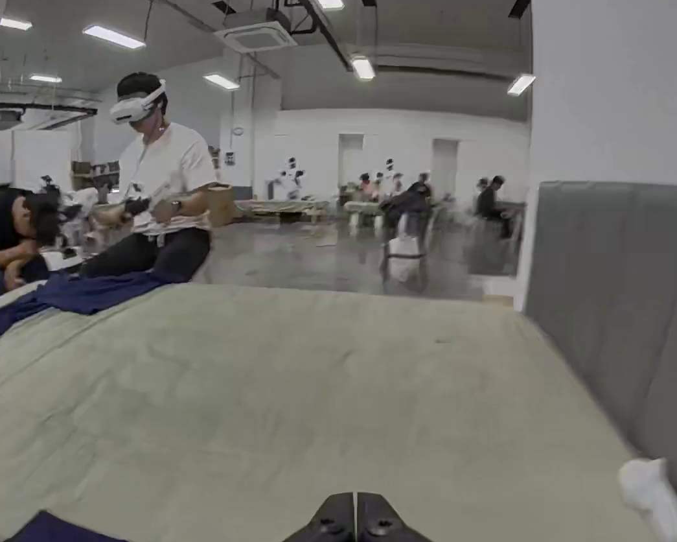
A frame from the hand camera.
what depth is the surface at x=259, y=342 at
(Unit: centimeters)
72.9 centimeters.
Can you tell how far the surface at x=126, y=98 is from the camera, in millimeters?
1355 millimeters.
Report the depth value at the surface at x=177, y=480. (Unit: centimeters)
34.8 centimeters.
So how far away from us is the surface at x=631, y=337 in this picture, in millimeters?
439 millimeters.
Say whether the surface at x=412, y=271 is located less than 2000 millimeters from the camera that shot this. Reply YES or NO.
NO.
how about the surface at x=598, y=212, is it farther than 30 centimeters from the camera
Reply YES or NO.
YES.
